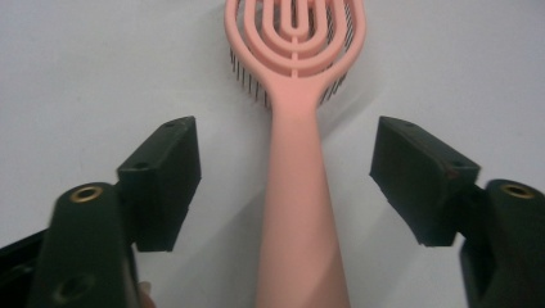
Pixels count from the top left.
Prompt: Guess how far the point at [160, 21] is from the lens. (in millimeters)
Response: Around 191 mm.

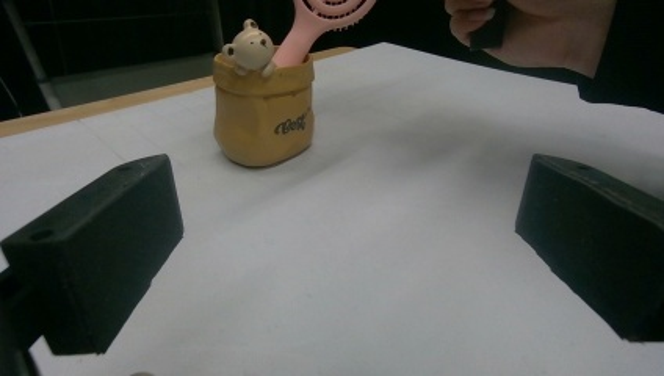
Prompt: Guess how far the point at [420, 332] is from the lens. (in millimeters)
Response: Around 161 mm.

